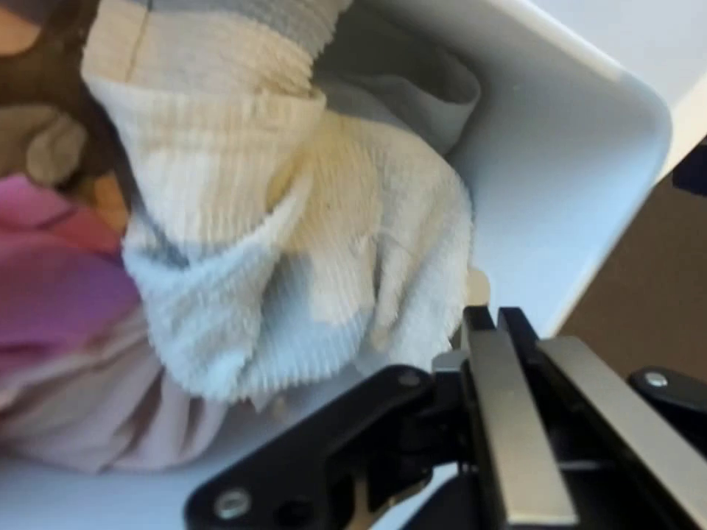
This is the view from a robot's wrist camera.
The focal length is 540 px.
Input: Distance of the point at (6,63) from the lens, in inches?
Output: 8.2 in
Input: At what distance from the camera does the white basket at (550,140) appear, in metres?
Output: 0.235 m
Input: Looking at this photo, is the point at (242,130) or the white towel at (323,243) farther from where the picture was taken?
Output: The white towel at (323,243)
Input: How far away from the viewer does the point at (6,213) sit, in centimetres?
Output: 21.2 cm
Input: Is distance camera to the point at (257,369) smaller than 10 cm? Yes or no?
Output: No
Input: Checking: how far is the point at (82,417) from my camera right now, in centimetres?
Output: 28.4 cm
